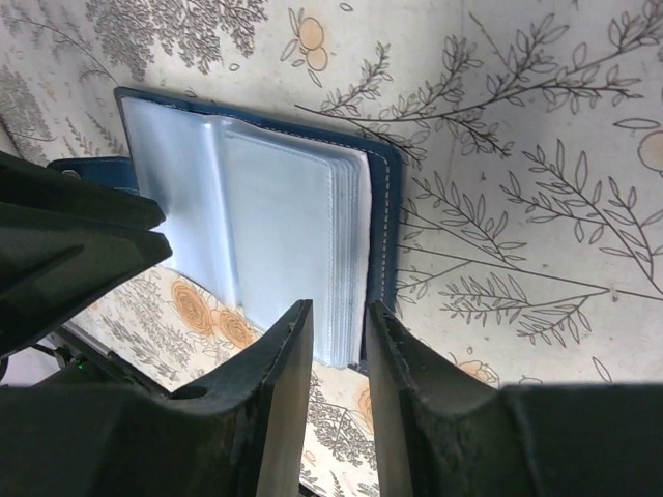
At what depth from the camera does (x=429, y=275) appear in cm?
15.7

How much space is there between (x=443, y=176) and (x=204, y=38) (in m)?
0.110

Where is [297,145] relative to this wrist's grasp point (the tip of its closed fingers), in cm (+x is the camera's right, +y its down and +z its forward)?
(-1.4, -5.6, 1.0)

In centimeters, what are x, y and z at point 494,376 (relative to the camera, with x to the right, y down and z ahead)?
(5.9, 4.6, 15.8)

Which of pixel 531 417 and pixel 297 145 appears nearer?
pixel 531 417

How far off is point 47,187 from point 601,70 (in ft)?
0.708

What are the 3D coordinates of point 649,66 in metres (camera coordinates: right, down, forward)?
(0.070, -0.040, 0.096)

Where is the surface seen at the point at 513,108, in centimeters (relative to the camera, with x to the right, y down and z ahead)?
(4.8, -3.7, 11.7)

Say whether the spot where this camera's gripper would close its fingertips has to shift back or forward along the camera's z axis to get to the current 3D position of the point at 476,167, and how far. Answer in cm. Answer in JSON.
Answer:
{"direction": "back", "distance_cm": 1.9}

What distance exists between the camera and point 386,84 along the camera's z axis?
13.6 cm

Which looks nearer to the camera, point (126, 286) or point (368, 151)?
point (368, 151)

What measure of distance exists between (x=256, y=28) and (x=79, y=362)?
16.67 inches

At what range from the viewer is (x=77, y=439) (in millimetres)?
31

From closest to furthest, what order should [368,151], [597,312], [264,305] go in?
[597,312]
[368,151]
[264,305]

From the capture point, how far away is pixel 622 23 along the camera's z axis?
3.77 inches

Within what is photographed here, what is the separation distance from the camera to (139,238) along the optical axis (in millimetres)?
193

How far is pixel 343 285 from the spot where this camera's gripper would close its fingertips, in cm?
2.3

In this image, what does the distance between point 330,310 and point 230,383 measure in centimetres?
10.2

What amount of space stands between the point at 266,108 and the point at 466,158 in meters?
0.081

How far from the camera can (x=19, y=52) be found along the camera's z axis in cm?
28.0

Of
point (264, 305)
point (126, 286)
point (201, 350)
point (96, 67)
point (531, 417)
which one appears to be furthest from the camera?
point (126, 286)

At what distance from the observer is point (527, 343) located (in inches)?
5.67

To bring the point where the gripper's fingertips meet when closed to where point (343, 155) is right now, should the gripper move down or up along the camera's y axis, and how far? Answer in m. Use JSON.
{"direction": "up", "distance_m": 0.051}

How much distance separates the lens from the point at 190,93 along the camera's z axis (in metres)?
0.195

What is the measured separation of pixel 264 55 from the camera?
0.528 ft

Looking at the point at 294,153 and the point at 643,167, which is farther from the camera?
the point at 294,153

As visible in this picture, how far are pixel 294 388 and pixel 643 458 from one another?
0.255 ft
